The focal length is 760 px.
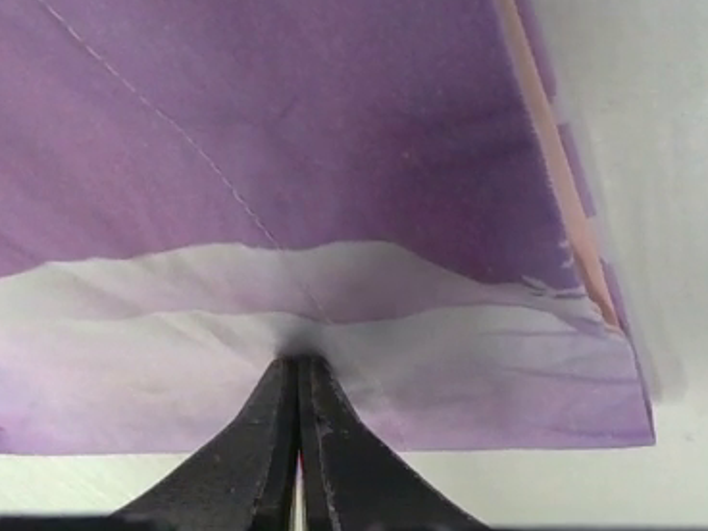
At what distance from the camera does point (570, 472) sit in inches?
6.27

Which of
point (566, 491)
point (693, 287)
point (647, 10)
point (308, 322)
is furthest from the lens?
point (566, 491)

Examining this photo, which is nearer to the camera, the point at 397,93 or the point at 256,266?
the point at 397,93

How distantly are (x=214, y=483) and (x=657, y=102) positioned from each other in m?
0.068

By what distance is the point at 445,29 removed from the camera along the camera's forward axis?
0.087m

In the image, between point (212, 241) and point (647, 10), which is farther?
point (212, 241)

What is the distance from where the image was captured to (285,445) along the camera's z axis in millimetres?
100

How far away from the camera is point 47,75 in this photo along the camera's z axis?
4.06 inches

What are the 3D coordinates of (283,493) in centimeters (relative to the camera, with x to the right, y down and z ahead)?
(-0.8, 2.5, 8.3)

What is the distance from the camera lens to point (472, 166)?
0.101 meters

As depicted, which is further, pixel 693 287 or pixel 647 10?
pixel 693 287

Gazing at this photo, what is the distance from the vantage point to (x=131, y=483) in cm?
20.6

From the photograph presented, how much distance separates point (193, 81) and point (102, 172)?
0.084ft

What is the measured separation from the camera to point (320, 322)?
0.438ft

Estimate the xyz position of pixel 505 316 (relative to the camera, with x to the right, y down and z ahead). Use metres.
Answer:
(0.024, 0.008, 0.122)

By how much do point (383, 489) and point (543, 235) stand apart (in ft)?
0.145

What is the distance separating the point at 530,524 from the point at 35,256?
127 mm

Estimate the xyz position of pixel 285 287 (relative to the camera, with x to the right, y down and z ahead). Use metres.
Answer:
(-0.012, 0.004, 0.128)

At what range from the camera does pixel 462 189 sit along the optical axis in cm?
10.4

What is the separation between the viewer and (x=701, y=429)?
0.139 meters

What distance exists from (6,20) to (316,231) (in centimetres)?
5.2

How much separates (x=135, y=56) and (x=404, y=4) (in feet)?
0.120

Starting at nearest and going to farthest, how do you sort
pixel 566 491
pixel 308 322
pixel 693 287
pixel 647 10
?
1. pixel 647 10
2. pixel 693 287
3. pixel 308 322
4. pixel 566 491
